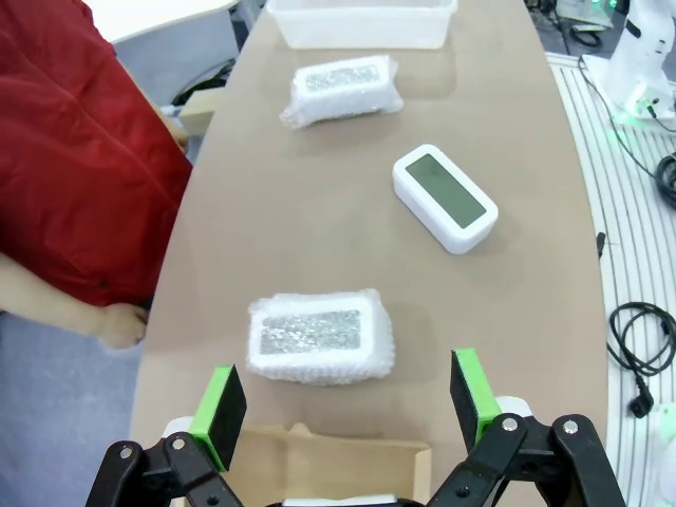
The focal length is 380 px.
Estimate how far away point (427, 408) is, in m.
0.396
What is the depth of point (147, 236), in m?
0.597
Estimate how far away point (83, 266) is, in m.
0.516
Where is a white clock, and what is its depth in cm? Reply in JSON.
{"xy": [451, 206], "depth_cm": 43.5}
